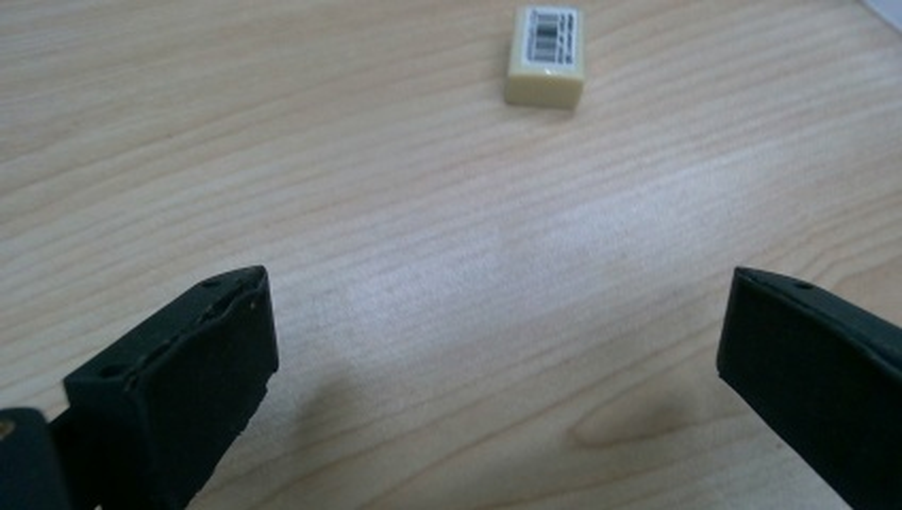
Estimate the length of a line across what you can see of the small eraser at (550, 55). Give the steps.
Actual size ≈ 2.1 cm
Edge pixels: (510, 52), (582, 59)
Size in the image = √((582 − 510)² + (59 − 52)²) = 72 px
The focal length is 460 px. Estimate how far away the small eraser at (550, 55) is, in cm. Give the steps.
Depth = focal length × actual size ÷ size in the image = 460 × 2.1 ÷ 72 = 13.4 cm
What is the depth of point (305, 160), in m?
0.137
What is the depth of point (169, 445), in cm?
6.1
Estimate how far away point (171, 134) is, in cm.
14.3
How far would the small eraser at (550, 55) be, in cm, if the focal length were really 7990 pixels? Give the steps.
Depth = focal length × actual size ÷ size in the image = 7990 × 2.1 ÷ 72 = 233.0 cm
